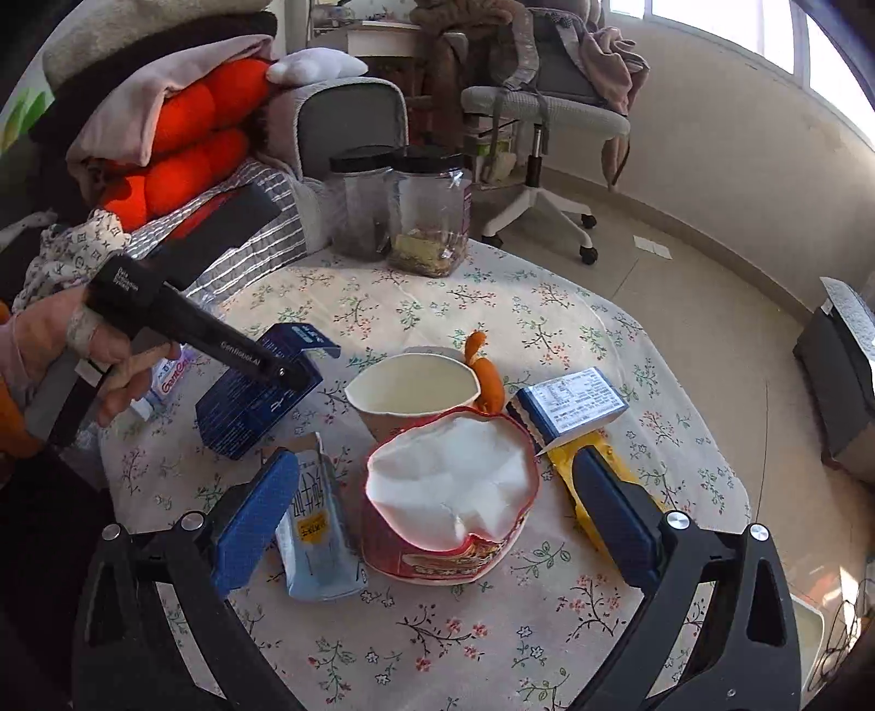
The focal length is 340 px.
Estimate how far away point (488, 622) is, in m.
0.171
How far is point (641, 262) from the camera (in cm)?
102.8
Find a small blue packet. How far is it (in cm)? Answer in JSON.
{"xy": [320, 561], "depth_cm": 17.7}
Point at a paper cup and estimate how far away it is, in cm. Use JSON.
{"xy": [402, 388], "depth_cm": 22.0}
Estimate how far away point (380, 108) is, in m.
0.437
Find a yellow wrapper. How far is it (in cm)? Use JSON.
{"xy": [563, 455], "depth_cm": 25.6}
